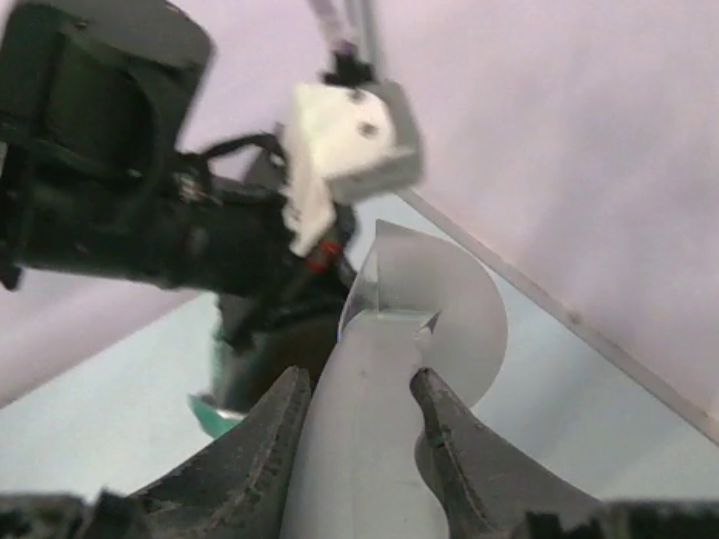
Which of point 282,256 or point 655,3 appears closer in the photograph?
point 282,256

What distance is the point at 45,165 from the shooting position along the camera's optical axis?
249mm

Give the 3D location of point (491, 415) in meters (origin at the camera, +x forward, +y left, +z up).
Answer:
(0.719, -0.145, -0.160)

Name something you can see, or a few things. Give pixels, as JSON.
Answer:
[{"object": "clear plastic scoop", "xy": [428, 308]}]

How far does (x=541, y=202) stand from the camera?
2.481 feet

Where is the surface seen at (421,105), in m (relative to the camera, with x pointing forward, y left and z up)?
(0.871, -0.080, 0.212)

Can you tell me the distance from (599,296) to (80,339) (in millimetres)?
666

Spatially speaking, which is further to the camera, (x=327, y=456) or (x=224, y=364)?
(x=224, y=364)

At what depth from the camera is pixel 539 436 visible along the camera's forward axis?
69.1cm

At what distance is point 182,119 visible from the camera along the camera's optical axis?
24.6 cm

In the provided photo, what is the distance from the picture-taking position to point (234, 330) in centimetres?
33.4

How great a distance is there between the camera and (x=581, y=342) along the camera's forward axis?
769mm

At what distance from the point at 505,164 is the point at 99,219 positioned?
58.9 cm

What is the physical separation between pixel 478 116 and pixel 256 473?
739 mm

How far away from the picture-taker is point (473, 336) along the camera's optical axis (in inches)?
7.14

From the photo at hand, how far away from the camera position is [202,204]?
29.1 cm

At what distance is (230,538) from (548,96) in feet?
2.183

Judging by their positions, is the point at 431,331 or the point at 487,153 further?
the point at 487,153
